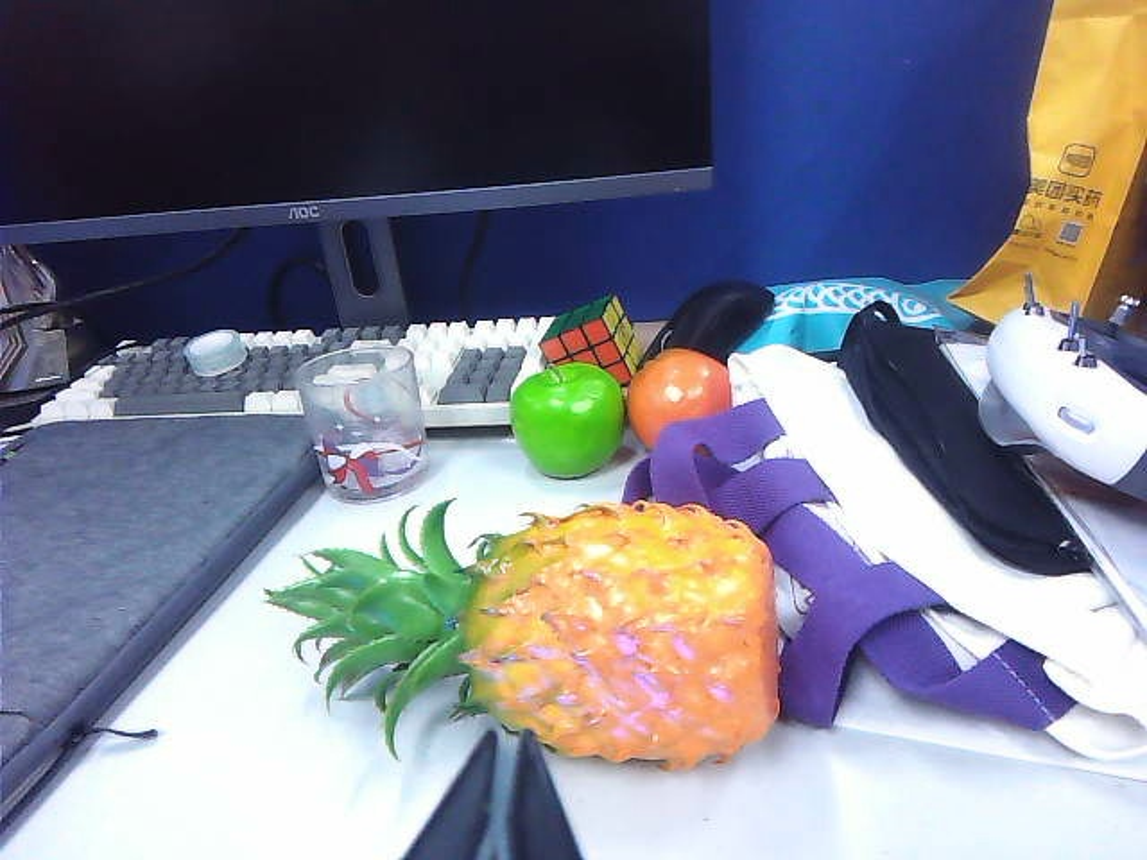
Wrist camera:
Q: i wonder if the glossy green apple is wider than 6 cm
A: Yes
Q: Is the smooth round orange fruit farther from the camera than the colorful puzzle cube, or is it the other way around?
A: The colorful puzzle cube, I'd say.
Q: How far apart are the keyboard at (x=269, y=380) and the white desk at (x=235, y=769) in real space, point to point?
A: My estimate is 39.9 cm.
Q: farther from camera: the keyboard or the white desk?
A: The more distant is the keyboard.
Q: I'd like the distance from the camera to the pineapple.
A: It's 29.5 cm away.
